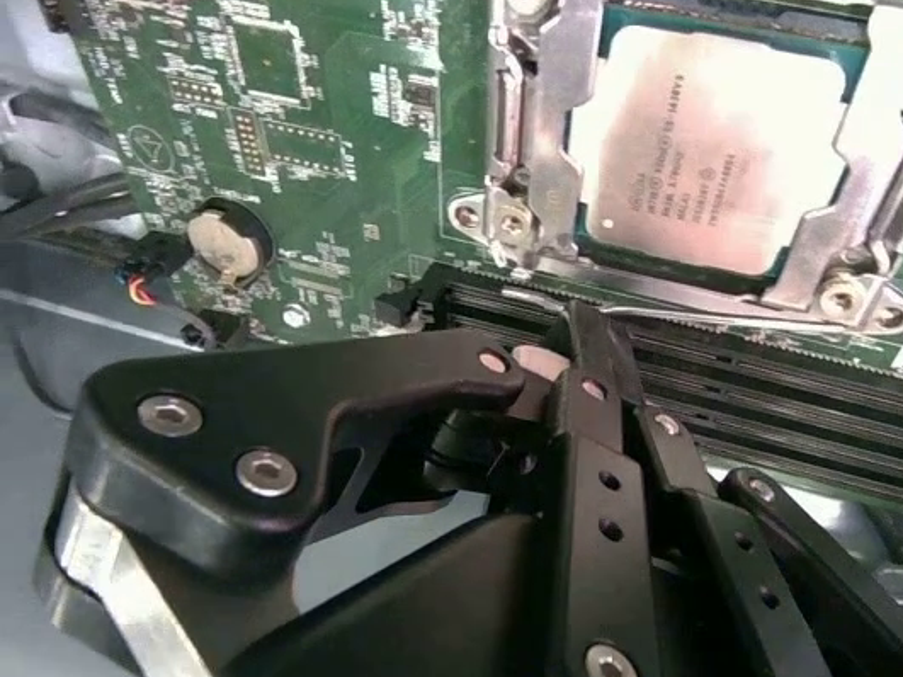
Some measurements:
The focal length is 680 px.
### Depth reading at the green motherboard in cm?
15.1cm

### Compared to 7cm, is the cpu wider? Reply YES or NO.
NO

